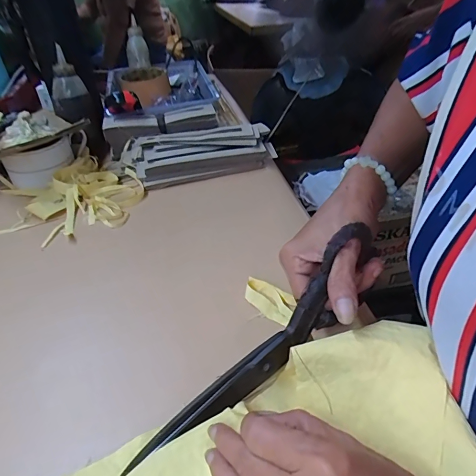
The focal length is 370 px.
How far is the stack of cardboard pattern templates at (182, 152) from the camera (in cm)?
52.0
